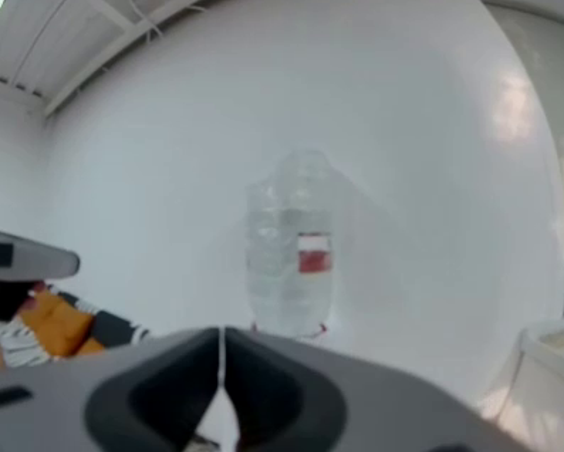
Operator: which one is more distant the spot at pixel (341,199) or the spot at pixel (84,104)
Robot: the spot at pixel (84,104)
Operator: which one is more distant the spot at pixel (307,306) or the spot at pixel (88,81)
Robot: the spot at pixel (88,81)
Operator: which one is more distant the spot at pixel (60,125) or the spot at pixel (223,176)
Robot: the spot at pixel (60,125)
